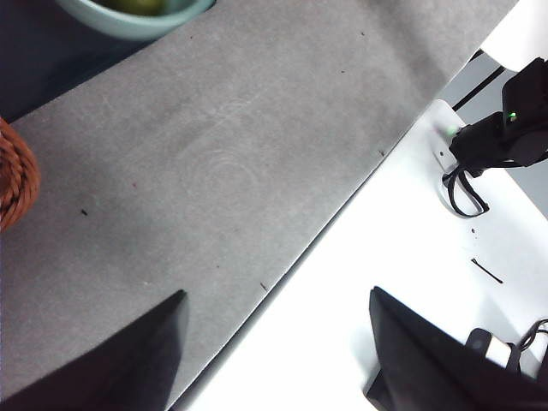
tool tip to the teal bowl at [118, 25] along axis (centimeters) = 19.6
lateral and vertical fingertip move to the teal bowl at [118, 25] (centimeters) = left 11.4 / up 9.4
